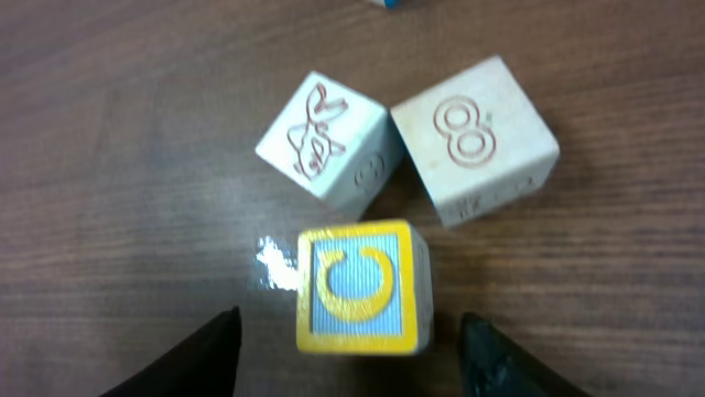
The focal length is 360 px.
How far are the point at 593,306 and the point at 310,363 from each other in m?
0.082

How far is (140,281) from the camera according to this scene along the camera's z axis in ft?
0.480

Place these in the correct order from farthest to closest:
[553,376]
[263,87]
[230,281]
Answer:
[263,87]
[230,281]
[553,376]

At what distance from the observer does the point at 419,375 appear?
0.330 ft

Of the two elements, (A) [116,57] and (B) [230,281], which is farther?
(A) [116,57]

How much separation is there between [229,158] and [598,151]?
0.427 feet

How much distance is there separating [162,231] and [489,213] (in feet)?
0.422

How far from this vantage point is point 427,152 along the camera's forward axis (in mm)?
87

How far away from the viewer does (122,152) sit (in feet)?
0.571

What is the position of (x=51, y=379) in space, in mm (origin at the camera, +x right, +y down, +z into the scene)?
(-124, 76, 148)

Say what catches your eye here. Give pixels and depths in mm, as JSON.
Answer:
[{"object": "yellow block", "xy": [361, 287], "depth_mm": 83}, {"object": "line drawing", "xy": [325, 149], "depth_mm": 98}]

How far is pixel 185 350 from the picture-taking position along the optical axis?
70 mm

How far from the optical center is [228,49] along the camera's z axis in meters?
0.169

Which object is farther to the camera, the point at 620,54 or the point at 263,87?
the point at 263,87

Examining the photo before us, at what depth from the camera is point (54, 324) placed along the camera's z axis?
0.513 ft

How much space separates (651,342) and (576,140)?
0.055 m

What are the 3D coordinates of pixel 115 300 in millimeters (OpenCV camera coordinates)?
(-98, 43, 148)

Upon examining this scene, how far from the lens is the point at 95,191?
0.173 m
